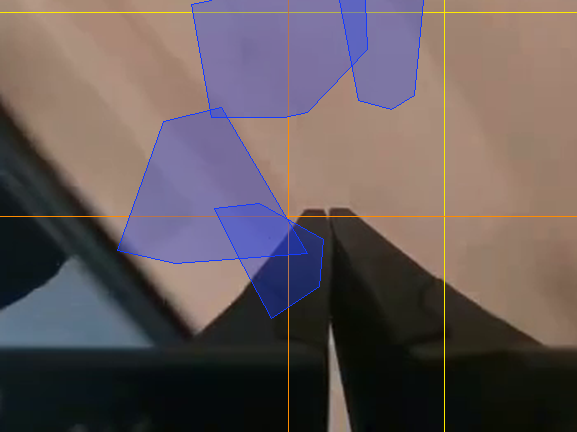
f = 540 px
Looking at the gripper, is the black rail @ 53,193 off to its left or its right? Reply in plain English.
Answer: Left.
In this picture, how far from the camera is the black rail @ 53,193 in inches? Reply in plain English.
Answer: Around 11.1 inches.
